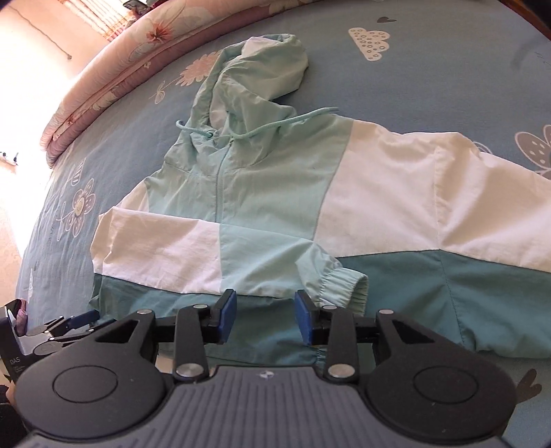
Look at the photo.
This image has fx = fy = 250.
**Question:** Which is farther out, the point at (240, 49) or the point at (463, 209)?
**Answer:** The point at (240, 49).

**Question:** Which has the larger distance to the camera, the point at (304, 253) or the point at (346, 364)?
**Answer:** The point at (304, 253).

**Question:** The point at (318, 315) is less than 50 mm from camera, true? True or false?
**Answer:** False.

